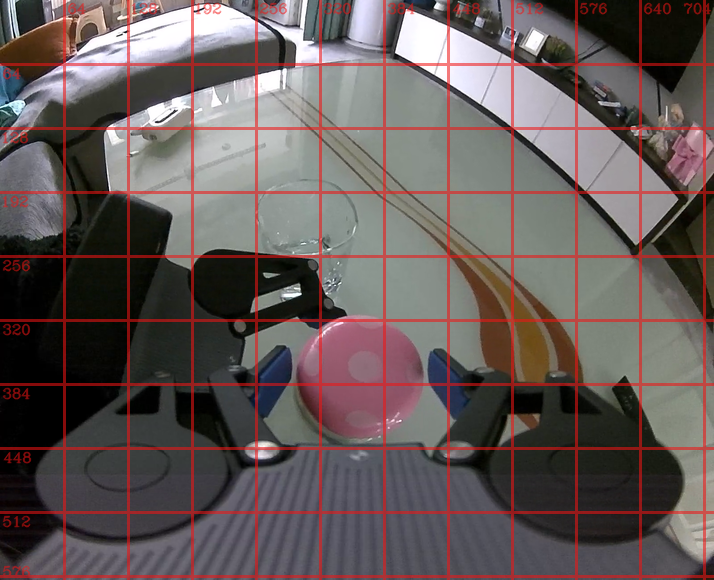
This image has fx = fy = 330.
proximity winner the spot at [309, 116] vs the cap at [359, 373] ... The cap at [359, 373].
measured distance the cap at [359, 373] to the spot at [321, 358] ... 1.9 centimetres.
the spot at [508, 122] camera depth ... 183.3 centimetres.
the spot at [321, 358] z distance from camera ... 14.5 centimetres.
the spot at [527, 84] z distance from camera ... 157.7 centimetres.
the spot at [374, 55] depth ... 220.9 centimetres.
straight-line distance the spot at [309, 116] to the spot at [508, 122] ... 185.5 centimetres.
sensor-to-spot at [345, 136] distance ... 50.8 centimetres.
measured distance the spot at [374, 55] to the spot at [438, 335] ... 262.7 centimetres.
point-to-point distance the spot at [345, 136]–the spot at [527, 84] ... 180.7 centimetres.
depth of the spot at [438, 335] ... 33.6 centimetres.
